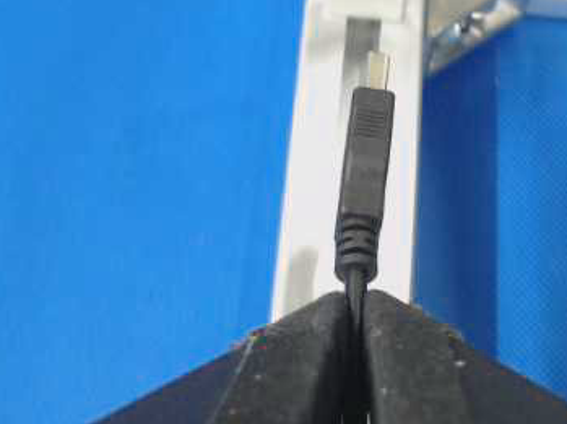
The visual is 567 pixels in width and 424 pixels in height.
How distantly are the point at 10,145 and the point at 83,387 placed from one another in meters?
0.069

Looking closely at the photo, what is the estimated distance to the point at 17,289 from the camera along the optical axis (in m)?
0.252

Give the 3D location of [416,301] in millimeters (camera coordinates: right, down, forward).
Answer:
(32, 21, 249)

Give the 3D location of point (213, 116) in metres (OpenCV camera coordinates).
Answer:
(-0.018, -0.025, 0.277)

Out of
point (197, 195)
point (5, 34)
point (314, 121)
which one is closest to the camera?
point (314, 121)

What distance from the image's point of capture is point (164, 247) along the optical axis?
0.845 ft

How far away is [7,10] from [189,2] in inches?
1.91

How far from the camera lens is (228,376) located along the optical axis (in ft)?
0.350

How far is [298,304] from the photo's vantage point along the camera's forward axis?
0.716 feet

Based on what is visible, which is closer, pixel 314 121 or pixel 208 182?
pixel 314 121

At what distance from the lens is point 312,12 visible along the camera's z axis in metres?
0.257

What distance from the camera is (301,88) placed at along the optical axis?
24.7cm

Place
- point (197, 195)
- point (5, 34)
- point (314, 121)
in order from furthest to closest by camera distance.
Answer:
point (5, 34)
point (197, 195)
point (314, 121)

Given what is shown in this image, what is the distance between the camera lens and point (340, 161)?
0.777 ft

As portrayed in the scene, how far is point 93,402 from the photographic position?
0.781ft

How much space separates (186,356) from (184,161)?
0.174 ft

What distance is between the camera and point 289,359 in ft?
0.369

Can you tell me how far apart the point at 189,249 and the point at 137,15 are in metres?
0.074

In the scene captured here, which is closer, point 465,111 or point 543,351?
point 543,351

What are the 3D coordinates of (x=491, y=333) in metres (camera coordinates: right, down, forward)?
(0.049, 0.029, 0.245)

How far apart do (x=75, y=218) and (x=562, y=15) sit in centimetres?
14.1

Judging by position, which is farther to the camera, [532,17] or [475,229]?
[532,17]

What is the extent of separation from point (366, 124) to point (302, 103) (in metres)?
0.076
